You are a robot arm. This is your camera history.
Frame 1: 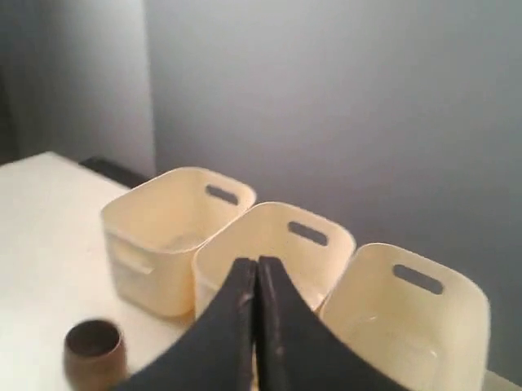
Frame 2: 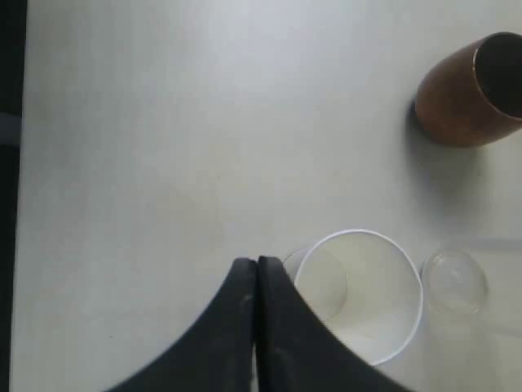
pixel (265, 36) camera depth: 34 centimetres
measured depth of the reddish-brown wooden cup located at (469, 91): 28 centimetres
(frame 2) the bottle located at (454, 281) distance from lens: 32 centimetres
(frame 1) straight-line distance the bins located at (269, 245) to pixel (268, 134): 29 centimetres
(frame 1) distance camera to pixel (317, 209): 89 centimetres
